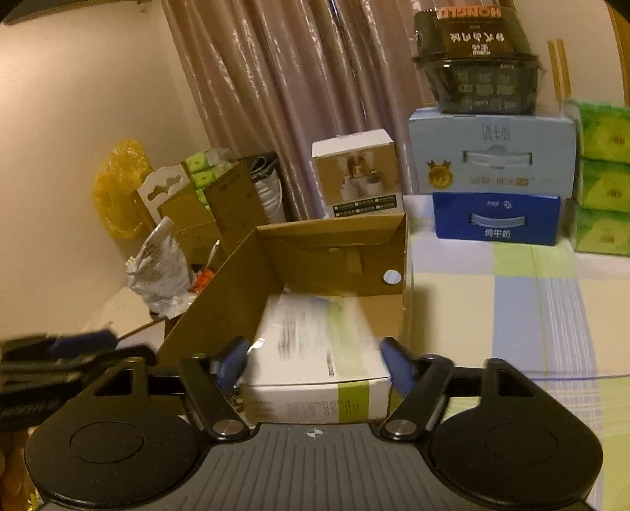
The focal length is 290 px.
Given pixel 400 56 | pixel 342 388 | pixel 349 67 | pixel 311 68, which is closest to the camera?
pixel 342 388

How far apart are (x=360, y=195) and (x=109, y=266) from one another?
1.437 meters

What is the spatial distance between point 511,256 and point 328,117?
4.221ft

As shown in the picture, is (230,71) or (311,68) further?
(230,71)

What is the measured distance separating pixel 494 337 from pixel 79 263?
163.1 centimetres

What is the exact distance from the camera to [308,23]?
104.2 cm

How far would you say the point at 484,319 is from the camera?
0.331 m

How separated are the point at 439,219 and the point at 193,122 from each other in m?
1.782

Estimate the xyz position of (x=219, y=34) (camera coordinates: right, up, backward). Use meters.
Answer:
(-0.540, 1.354, -1.199)

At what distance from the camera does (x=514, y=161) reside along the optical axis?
34.4cm

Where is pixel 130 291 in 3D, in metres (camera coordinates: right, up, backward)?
(-0.955, -0.100, -1.320)

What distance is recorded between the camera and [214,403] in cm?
6.7

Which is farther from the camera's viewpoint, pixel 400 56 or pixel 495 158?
pixel 400 56

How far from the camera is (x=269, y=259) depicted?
43.6cm

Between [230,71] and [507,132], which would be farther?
[230,71]

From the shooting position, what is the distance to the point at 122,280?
4.551 ft

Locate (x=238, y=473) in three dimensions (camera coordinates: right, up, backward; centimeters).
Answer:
(-1.4, -3.7, -4.3)

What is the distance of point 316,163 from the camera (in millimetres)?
448

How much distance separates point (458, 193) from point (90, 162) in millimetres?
1603

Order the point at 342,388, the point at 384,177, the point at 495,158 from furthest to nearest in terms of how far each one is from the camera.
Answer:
1. the point at 384,177
2. the point at 495,158
3. the point at 342,388

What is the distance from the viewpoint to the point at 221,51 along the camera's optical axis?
128.3 cm

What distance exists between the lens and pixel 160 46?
1304mm

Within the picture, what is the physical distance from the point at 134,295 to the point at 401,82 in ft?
5.373
